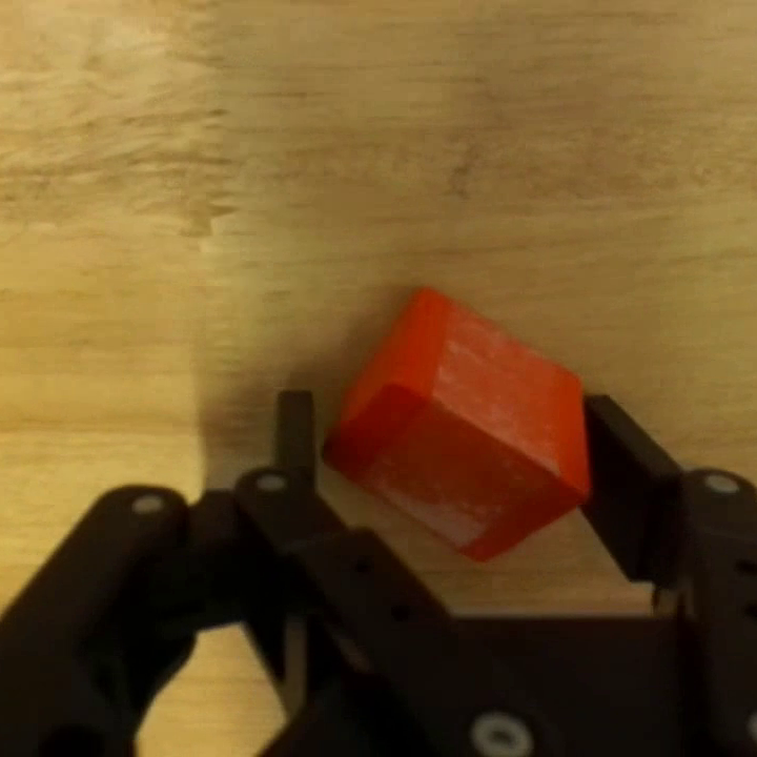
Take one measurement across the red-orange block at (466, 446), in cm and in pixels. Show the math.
Actual size ≈ 4.1 cm
Opposite edges: (418, 520), (530, 349)
Size in the image = √((530 - 418)² + (520 - 349)²) = 204 px
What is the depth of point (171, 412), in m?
0.174
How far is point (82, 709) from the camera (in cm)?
8.0
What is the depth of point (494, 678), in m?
0.075
